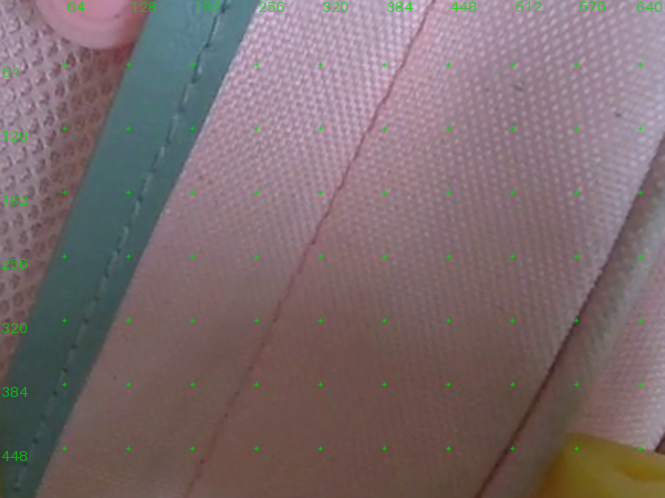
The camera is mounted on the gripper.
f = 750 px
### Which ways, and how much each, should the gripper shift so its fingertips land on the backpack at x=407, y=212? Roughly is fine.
17 mm right / 31 mm up / 9 mm forward

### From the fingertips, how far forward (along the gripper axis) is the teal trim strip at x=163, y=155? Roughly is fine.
6 mm

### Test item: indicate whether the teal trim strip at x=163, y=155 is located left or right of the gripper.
left

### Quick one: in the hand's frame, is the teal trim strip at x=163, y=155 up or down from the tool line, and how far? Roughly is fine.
40 mm up

